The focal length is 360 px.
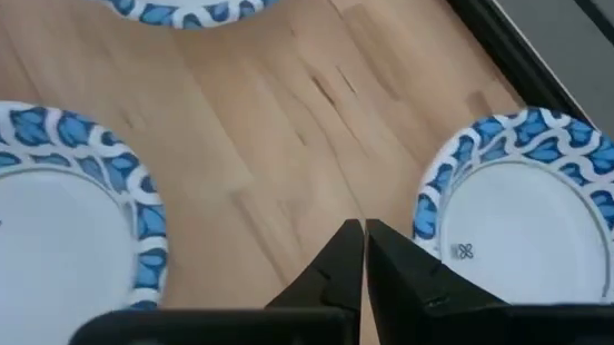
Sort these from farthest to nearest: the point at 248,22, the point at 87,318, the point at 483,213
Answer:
the point at 248,22, the point at 483,213, the point at 87,318

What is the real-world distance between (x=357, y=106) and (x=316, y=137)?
0.141 feet

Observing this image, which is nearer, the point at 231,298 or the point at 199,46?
the point at 231,298

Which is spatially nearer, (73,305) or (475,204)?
(73,305)

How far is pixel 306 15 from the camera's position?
0.993 ft

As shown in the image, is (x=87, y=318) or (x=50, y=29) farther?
(x=50, y=29)

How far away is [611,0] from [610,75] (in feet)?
1.26

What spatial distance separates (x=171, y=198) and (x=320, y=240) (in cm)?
10.6

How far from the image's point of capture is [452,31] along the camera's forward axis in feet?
1.03

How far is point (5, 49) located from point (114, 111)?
0.299ft

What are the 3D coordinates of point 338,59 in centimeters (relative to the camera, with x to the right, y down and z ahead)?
(2.6, -9.2, 29.4)

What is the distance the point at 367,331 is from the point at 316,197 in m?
0.10

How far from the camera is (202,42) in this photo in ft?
0.94

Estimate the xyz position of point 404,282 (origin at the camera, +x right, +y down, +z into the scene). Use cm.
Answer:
(1.8, 2.0, 6.7)

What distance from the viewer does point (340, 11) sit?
0.31 meters

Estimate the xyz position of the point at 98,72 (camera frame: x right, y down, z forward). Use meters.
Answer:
(-0.152, -0.073, 0.271)

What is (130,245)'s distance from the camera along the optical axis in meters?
0.23

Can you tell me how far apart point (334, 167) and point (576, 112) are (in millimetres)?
204

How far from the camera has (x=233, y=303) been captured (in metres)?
0.24

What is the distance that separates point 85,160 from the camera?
8.92 inches

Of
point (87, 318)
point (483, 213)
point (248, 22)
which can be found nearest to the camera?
point (87, 318)

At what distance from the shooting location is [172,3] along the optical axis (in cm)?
29.0

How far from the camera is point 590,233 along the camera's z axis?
26.2cm
